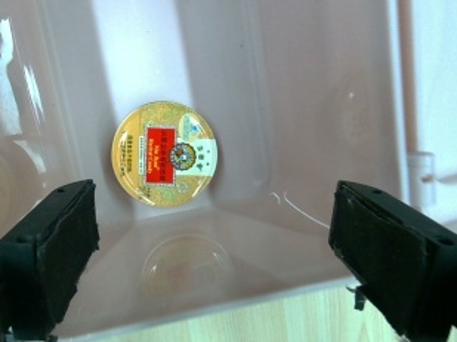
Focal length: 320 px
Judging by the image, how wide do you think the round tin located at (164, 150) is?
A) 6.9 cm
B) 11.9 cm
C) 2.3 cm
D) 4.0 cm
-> A
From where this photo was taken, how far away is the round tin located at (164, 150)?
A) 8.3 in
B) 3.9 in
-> A
